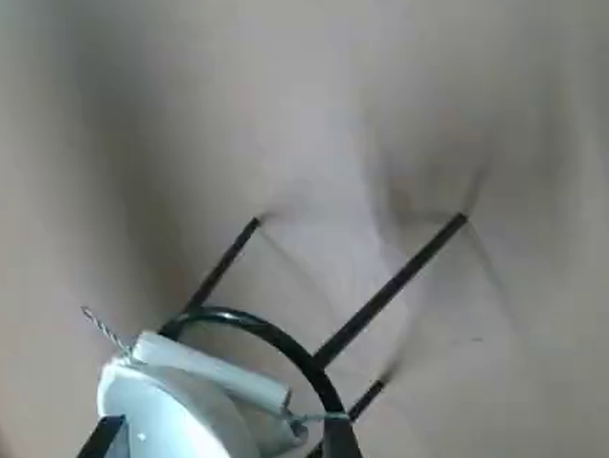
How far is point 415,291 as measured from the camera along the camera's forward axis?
282 millimetres

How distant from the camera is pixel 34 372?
0.448 m

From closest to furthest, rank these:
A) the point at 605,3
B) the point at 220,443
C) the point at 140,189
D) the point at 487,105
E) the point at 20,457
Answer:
the point at 220,443, the point at 605,3, the point at 487,105, the point at 140,189, the point at 20,457

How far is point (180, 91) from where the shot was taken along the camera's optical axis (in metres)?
0.300

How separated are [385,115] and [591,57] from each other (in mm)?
83

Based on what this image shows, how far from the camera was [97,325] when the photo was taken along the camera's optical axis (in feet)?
1.267

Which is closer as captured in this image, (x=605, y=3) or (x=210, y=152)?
(x=605, y=3)

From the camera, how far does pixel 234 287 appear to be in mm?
328

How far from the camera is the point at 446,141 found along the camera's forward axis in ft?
0.829

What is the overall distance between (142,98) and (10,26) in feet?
0.358

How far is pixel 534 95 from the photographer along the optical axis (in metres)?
0.233

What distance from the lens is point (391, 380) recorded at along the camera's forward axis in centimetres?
30.5

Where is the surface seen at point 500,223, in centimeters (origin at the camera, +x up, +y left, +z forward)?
(0.2, -8.8, 25.5)

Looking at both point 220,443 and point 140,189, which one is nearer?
point 220,443

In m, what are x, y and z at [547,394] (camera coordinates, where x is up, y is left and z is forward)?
(-0.080, -0.117, 0.271)

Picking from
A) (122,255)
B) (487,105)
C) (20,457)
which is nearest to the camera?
(487,105)

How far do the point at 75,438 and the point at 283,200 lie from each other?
31.5 cm

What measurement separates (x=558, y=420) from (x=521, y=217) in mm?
104

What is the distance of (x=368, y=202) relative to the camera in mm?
277

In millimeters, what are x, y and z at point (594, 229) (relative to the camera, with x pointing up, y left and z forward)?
(0, -121, 241)

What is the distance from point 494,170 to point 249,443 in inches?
6.26

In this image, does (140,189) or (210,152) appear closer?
(210,152)

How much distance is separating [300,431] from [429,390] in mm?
135
